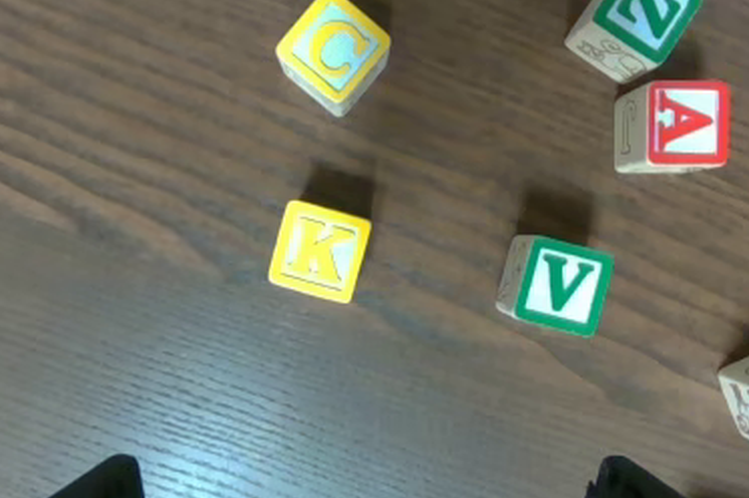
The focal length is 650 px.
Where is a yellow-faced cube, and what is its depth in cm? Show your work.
Pixel: (324, 235)
Edge pixels: (277, 239), (360, 263)
Apparent size = sqrt((360 - 277)**2 + (263 - 239)**2) = 86 px
Actual size ~ 3.0 cm
Distance from the camera = focal length * actual size / apparent size = 650 * 3.0 / 86 = 22.7 cm
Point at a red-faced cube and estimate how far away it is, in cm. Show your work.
Pixel: (675, 113)
Edge pixels: (672, 81), (672, 171)
Apparent size = 171 - 81 = 90 px
Actual size ~ 3.1 cm
Distance from the camera = focal length * actual size / apparent size = 650 * 3.1 / 90 = 22.4 cm
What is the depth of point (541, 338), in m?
0.26
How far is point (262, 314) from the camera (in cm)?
25.7
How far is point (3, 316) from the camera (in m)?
0.26
